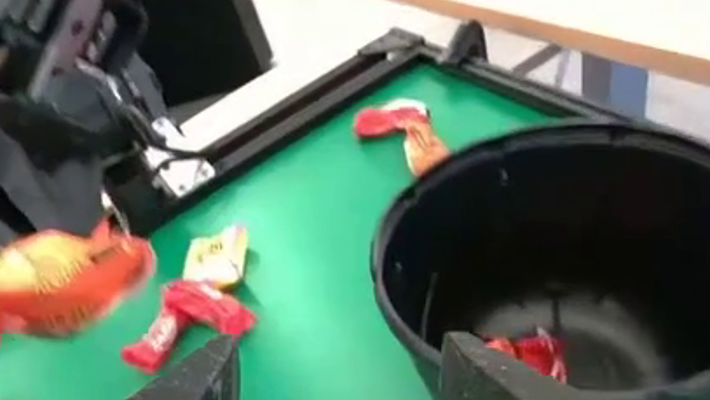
- In which lateral direction, left or right, does the orange candy sit relative to the gripper?
- Left
- What's the left-right separation from the fingertips to the black bowl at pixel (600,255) (cm)?
- Right: 18.4 cm
- How far does the hand have to reach forward to get level with the black bowl (cm)?
- About 23.2 cm
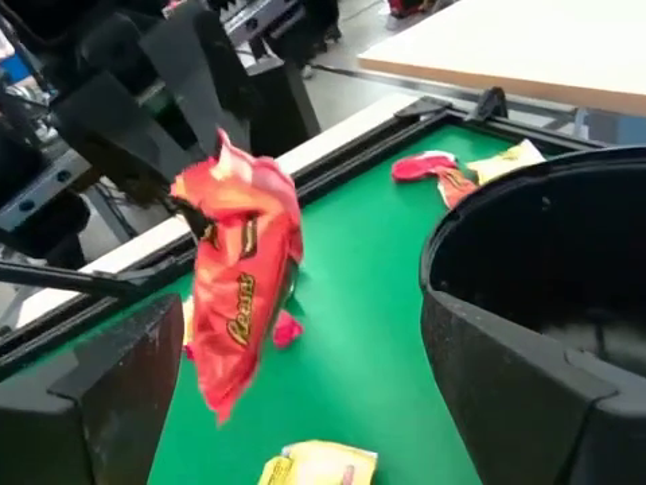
- In which lateral direction, left or right, does the candy at pixel (238,276) sit relative to the gripper?
- Left
- How far does the hand have to reach forward to get level with the candy at pixel (238,276) (cm)?
- About 1.5 cm
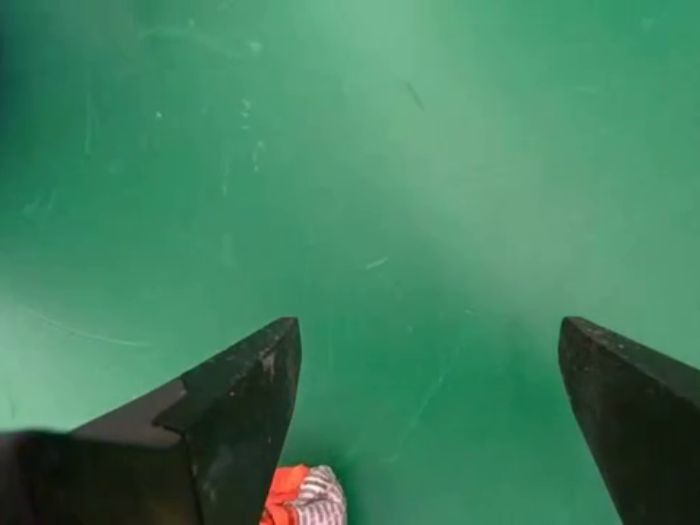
- In which lateral direction, left or right, does the small orange candy at pixel (298,498) sit relative to the gripper?
- Left
- How far does the hand have to reach forward to get level with the small orange candy at pixel (298,498) (cm)?
- About 0.5 cm
